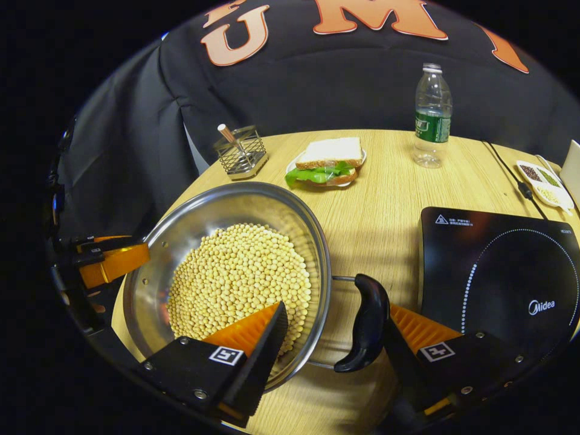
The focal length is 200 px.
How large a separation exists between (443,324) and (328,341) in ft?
0.35

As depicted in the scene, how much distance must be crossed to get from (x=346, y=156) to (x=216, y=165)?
421 mm

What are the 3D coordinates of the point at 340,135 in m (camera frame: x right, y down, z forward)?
(0.127, -0.256, 0.470)

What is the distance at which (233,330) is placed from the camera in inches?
3.86

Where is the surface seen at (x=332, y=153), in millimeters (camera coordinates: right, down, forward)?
(67, -120, 300)

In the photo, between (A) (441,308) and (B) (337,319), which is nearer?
(A) (441,308)

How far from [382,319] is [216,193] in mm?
235

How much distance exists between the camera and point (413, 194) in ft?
0.81

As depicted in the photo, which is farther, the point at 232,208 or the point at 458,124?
the point at 458,124

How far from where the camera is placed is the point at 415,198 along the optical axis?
239 mm

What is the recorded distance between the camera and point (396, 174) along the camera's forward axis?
0.943 feet

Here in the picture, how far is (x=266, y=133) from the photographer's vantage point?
67.2 centimetres

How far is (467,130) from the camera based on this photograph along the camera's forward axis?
331 millimetres

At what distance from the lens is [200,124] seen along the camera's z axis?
67.1 centimetres

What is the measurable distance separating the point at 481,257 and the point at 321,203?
231 mm

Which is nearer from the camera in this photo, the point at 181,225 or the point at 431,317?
the point at 431,317

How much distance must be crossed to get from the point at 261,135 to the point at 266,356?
0.76 metres

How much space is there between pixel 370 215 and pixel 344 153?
127mm

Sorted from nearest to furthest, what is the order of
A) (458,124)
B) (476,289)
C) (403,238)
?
1. (476,289)
2. (403,238)
3. (458,124)

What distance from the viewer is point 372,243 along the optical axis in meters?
0.21

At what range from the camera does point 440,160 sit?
0.26 meters

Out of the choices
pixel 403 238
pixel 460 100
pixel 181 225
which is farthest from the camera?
pixel 460 100

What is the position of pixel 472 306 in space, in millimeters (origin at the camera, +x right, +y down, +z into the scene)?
(132, 78, 81)
